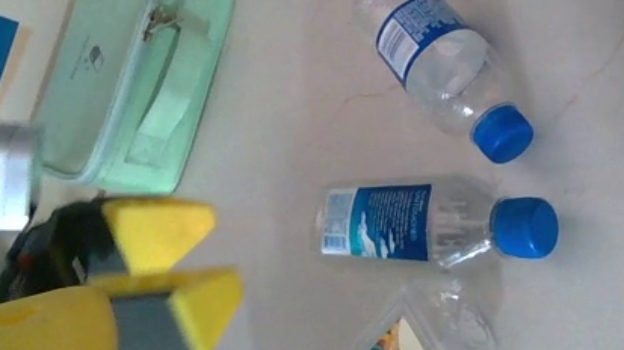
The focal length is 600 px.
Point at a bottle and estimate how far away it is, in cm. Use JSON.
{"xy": [443, 62], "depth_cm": 34.0}
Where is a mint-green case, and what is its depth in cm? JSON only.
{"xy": [132, 76], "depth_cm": 54.8}
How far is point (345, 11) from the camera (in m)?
0.501
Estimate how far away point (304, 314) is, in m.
0.430
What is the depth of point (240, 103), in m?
0.569
